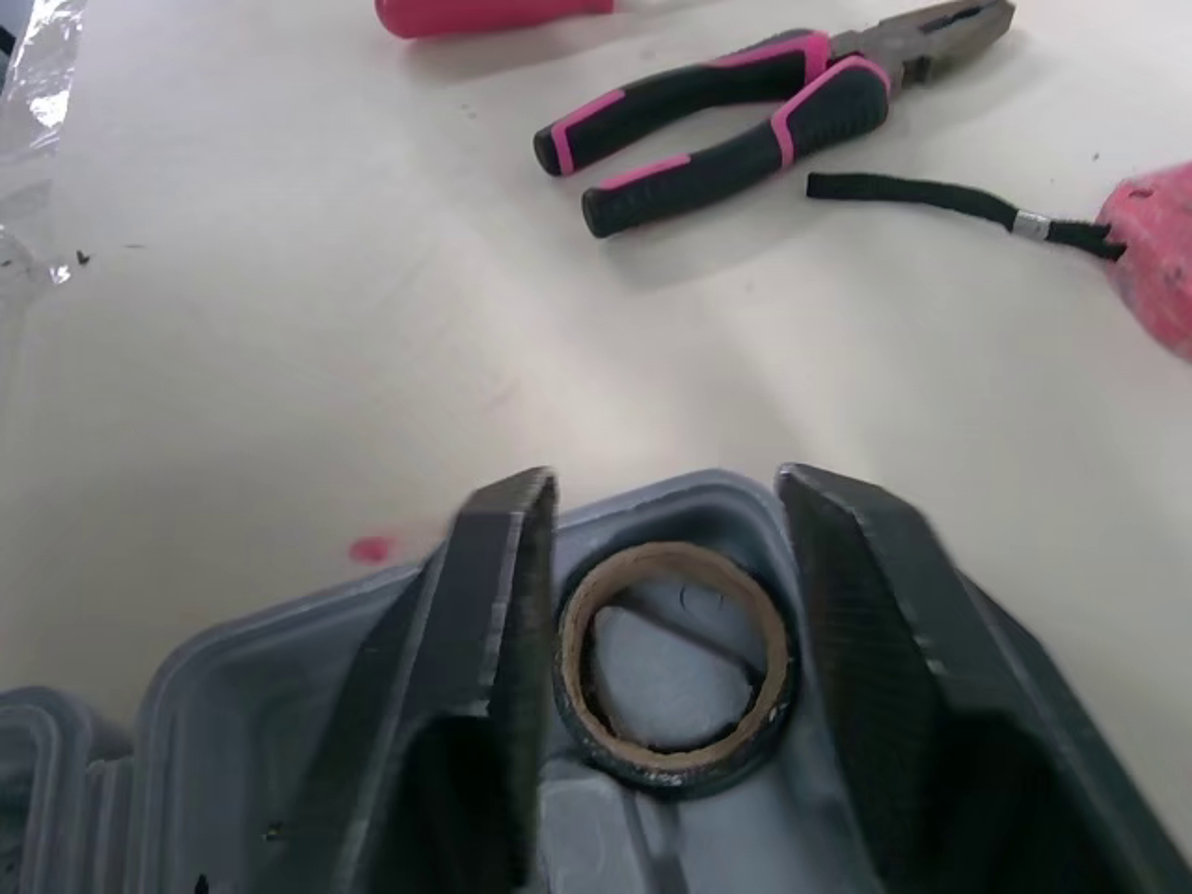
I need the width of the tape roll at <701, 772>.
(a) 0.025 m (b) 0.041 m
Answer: b
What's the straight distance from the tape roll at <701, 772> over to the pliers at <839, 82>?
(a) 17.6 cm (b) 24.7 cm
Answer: a
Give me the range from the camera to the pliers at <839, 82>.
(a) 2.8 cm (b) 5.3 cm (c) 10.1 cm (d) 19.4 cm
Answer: d
